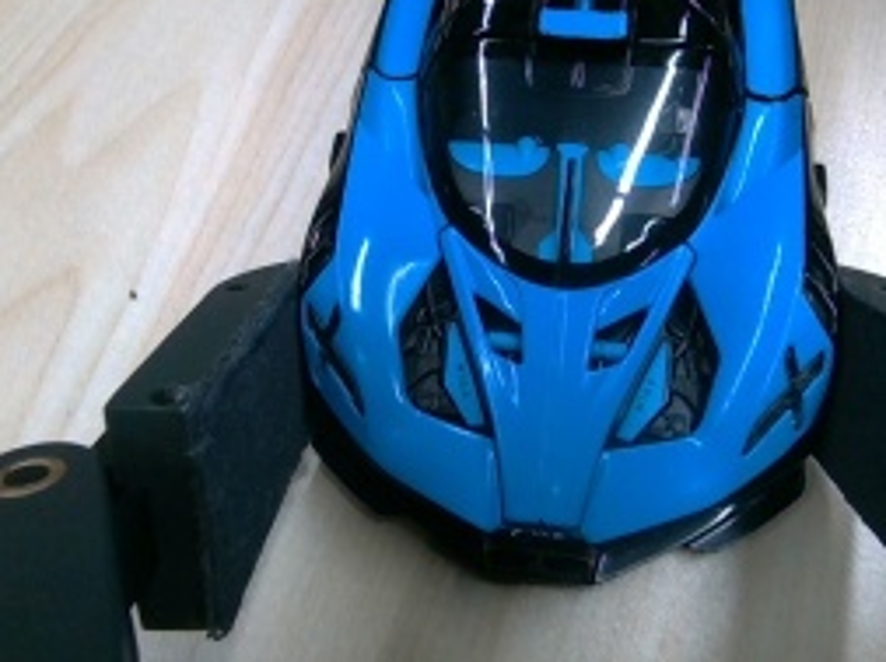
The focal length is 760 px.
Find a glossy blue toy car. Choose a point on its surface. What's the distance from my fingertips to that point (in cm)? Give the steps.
Where the fingertips would meet: pixel (551, 313), depth ≈ 11.4 cm
Glossy blue toy car: pixel (572, 271), depth ≈ 8.4 cm
Forward = object depth − fingertip depth = 8.4 − 11.4 = -3.0 cm
Right of the fingertips ≈ 0.0 cm
Down from the fingertips ≈ -0.7 cm
Distance = √(forward² + right² + down²) = √((-3.0)² + 0.0² + (-0.7)²) = 3.1 cm
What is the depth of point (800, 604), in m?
0.097
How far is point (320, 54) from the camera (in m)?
0.146
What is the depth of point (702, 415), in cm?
7.9
